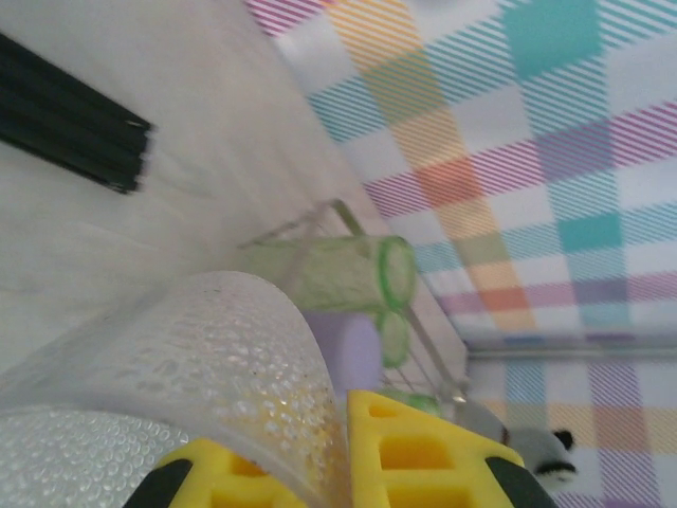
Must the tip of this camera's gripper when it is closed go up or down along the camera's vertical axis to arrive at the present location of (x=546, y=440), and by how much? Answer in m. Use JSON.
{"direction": "down", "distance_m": 0.267}

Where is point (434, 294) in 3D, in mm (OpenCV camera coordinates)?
(221, 86, 905)

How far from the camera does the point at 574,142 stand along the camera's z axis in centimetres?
54.7

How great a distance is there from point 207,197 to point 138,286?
0.368ft

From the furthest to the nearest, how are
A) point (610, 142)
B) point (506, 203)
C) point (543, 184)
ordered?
point (506, 203), point (543, 184), point (610, 142)

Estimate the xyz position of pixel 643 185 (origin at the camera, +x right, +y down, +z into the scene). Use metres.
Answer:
(0.437, -0.098, 0.577)

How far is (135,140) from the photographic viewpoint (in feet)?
1.040

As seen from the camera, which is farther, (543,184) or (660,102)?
(543,184)

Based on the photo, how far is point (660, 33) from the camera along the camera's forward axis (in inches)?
16.91

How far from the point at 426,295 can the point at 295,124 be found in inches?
18.12

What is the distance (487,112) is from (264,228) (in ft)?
1.073

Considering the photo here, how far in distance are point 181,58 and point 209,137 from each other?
7.5cm

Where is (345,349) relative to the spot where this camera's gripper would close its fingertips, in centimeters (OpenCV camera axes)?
(0.8, 2.7, 18.2)

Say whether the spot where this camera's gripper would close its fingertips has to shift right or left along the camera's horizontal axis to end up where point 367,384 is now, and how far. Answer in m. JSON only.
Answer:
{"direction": "right", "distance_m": 0.024}

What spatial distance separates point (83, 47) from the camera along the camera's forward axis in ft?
1.024

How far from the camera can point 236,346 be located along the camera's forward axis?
0.216 ft

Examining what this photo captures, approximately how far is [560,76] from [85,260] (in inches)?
20.75

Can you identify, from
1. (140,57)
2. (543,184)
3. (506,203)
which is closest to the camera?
(140,57)

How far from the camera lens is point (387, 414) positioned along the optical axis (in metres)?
0.078

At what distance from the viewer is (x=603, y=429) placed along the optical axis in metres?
0.839

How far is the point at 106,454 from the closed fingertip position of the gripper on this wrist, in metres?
0.054

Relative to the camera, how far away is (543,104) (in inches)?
20.23

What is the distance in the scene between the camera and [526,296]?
844mm

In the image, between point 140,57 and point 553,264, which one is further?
point 553,264

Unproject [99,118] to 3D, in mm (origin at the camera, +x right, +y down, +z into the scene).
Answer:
(-167, -98, 295)

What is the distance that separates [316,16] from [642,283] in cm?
70.8

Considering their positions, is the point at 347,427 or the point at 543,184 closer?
the point at 347,427
